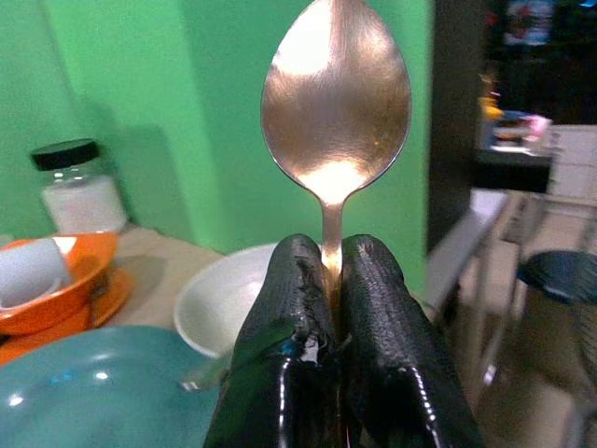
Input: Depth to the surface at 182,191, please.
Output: 47.6 cm
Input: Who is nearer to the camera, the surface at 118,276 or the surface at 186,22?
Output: the surface at 186,22
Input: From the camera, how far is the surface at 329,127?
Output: 10.6 cm
